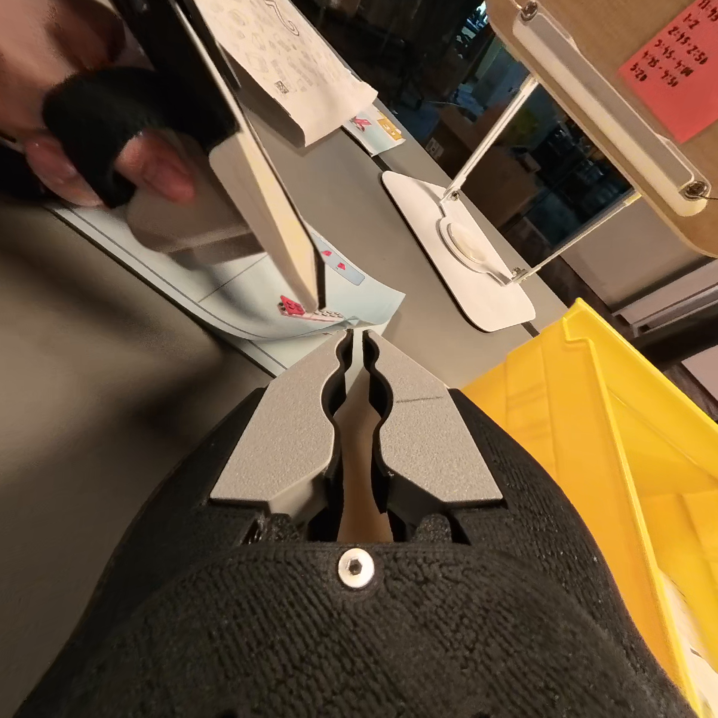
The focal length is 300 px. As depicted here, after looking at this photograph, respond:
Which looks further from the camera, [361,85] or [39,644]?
[361,85]

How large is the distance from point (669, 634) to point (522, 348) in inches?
5.45

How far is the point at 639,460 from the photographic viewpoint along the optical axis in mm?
227

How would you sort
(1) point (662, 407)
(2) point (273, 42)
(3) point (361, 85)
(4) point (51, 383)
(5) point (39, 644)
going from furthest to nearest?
1. (3) point (361, 85)
2. (2) point (273, 42)
3. (1) point (662, 407)
4. (4) point (51, 383)
5. (5) point (39, 644)

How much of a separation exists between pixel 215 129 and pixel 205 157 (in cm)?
1.3

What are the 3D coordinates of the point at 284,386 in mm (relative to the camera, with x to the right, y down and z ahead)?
(-24, 9, 97)

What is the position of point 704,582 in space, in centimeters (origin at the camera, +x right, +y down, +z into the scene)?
(23.0, 14.9, 20.1)

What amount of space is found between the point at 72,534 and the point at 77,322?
0.08 m

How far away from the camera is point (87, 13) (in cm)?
10.3

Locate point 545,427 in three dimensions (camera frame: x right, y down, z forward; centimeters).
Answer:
(8.6, 3.2, 13.9)

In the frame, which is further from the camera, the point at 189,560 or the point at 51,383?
the point at 51,383

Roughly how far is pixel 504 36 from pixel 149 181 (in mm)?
334

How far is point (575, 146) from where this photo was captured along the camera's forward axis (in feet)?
10.26

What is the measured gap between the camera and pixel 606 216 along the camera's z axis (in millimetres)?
283

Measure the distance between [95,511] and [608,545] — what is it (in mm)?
170

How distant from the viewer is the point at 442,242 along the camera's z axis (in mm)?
345

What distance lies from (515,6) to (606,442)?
35.3 cm

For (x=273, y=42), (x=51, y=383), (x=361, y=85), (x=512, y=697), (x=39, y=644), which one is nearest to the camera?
(x=512, y=697)

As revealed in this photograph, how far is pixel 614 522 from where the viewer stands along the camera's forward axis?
9.5 centimetres

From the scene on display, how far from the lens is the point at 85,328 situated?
0.423 feet

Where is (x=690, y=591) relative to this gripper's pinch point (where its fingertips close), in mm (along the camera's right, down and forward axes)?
(224, 170, 50)

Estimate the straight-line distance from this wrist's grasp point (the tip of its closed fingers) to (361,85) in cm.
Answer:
46.5

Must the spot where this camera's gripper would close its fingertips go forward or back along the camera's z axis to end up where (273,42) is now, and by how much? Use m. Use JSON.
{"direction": "forward", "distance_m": 0.130}

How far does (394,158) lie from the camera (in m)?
0.40

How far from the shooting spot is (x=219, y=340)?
15.7cm

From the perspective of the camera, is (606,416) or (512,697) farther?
(606,416)

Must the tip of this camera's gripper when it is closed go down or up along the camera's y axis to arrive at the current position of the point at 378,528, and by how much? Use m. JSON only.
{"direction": "down", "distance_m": 0.100}
